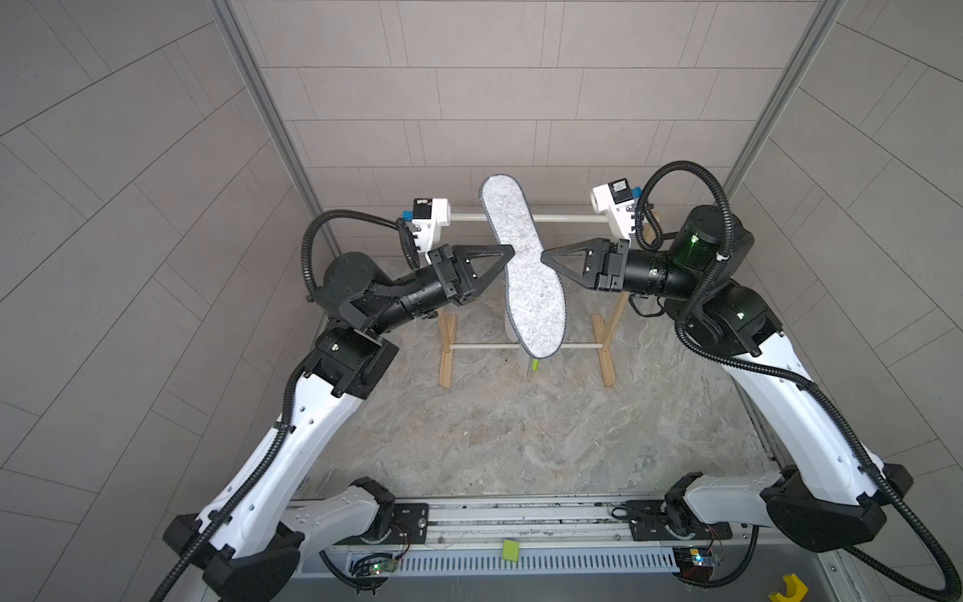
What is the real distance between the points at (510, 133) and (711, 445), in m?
0.89
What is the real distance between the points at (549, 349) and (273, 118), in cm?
86.3
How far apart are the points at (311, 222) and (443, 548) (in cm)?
66.1
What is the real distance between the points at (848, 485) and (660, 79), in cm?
82.8
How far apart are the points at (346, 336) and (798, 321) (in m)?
0.94
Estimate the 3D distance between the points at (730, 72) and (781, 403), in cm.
78.3
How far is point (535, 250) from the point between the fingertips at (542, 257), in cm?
1.6
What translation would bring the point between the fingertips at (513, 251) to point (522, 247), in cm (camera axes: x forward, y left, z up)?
0.8, -1.2, 0.6
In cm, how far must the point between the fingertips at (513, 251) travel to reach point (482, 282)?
6.2
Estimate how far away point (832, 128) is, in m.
0.74
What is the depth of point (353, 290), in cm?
38.0
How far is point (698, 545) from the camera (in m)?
0.73
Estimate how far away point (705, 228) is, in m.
0.39
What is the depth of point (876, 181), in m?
0.67
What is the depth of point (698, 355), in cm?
42.3
